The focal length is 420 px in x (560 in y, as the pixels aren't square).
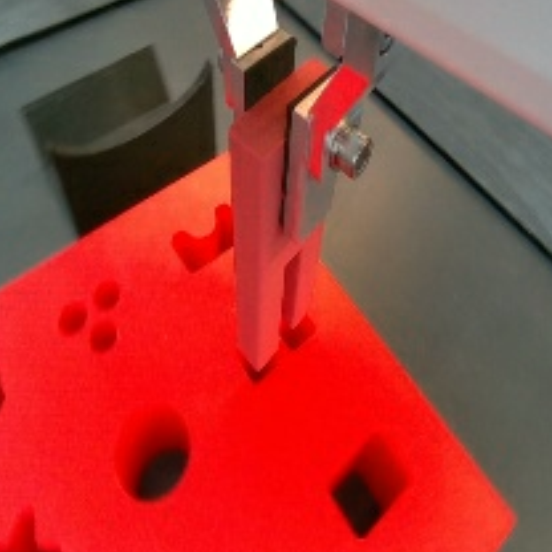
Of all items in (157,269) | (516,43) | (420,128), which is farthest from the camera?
(420,128)

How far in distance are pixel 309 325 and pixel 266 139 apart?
124mm

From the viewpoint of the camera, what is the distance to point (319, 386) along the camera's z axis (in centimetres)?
21.4

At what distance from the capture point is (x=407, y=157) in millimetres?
368

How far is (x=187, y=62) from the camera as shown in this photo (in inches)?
16.16

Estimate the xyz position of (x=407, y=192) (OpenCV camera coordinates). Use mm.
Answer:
(109, -52, 350)

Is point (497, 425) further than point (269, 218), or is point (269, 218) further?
point (497, 425)

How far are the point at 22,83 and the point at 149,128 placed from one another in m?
0.193

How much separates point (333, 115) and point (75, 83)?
296 mm

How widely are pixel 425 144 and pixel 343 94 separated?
0.293 metres

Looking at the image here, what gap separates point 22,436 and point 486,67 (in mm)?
212

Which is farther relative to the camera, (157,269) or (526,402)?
(526,402)

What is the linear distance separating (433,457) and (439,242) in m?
0.162

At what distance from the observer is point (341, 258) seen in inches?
12.42

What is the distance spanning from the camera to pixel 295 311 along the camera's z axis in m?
0.192

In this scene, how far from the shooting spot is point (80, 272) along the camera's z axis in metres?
0.233

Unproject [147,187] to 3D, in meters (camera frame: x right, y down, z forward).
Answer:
(-0.097, -0.050, 0.308)

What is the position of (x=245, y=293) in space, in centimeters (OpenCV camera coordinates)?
(-1.2, 0.5, 16.0)

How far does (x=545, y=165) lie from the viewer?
1.072ft

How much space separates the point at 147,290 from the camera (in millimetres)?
231

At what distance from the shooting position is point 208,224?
257mm

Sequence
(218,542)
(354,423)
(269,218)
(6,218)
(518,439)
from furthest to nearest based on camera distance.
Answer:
(6,218)
(518,439)
(354,423)
(218,542)
(269,218)

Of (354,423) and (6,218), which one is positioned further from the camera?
(6,218)
